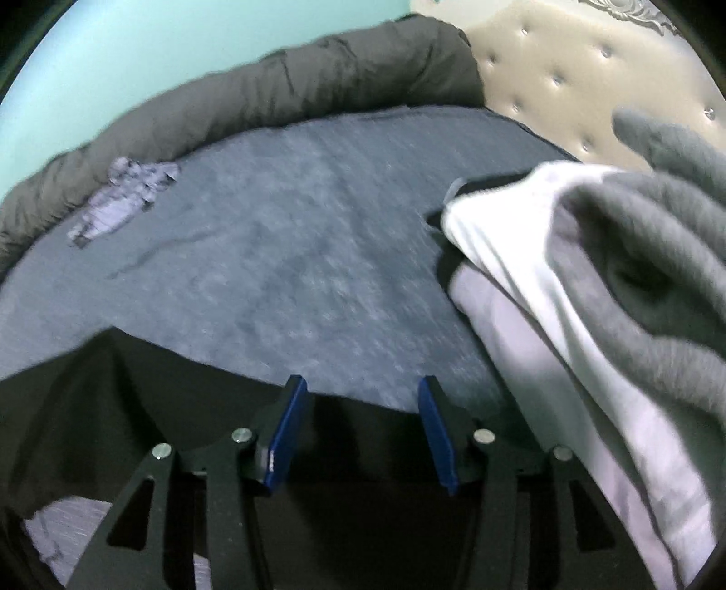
pixel of the black cloth:
(135, 390)
distance from point (166, 213) to point (475, 266) (centimetres):
39.6
distance from camera to point (287, 165) (centimetres):
34.8
